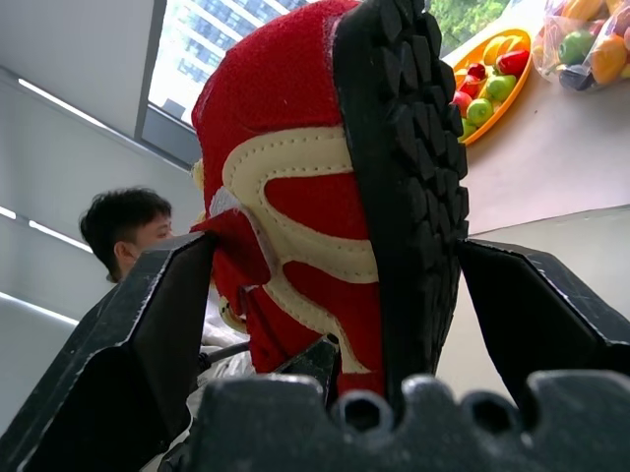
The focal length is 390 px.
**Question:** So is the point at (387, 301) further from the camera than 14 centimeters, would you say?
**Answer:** No

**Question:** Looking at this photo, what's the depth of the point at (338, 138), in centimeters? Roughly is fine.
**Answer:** 8 centimeters.

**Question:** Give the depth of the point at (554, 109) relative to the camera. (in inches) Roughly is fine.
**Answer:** It's roughly 16 inches from the lens.

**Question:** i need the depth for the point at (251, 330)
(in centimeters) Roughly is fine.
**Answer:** Maybe 13 centimeters.

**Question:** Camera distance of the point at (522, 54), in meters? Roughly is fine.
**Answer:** Roughly 0.48 meters.

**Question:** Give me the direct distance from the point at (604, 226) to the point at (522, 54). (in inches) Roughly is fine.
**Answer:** Best guess: 11 inches.

